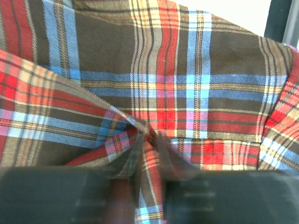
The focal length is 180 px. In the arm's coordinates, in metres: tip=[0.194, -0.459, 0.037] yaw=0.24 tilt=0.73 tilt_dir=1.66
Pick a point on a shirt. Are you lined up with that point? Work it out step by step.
Shirt: at (187, 70)
Where the gripper would land if lowered straight down: (149, 134)
Error right in the picture ≈ 0.034 m
Error up in the picture ≈ 0.052 m
Picture right, in the arm's axes = (cos(yaw), sin(yaw)) = (cos(0.24), sin(0.24)) = (0.971, 0.238)
Picture up, in the arm's axes = (-sin(yaw), cos(yaw)) = (-0.238, 0.971)
Move = error right × picture right + error up × picture up = 0.034 × (0.971, 0.238) + 0.052 × (-0.238, 0.971) = (0.021, 0.059) m
Target = tip + move = (0.194, -0.459) + (0.021, 0.059) = (0.215, -0.400) m
Distance to move = √(0.021² + 0.059²) = 0.063 m
Lined up (within 0.02 m)? 0.063 ≥ 0.02, so no
